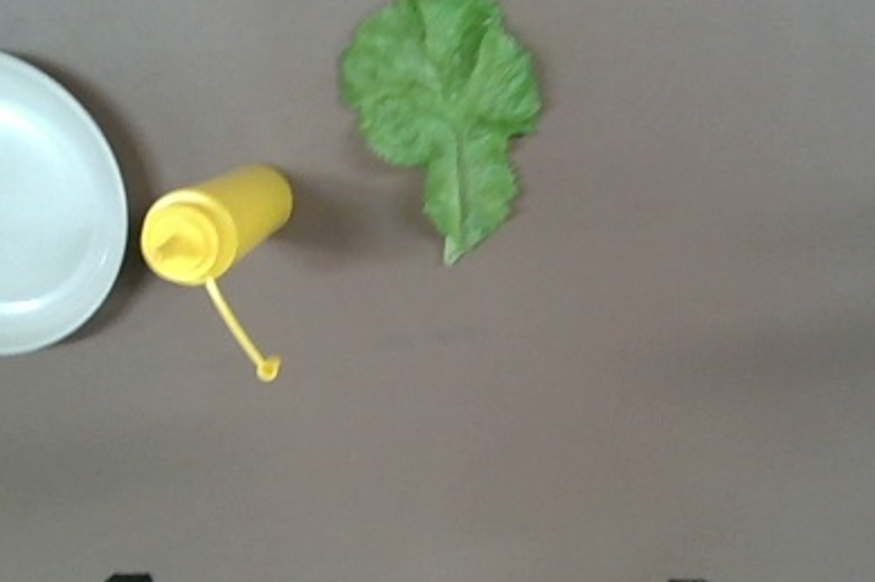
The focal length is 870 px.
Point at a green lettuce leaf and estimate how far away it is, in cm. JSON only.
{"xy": [437, 79], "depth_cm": 54.1}
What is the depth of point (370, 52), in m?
0.545
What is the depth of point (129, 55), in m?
0.559
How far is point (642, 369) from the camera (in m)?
0.594
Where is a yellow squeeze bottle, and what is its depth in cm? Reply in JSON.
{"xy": [203, 225], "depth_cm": 43.6}
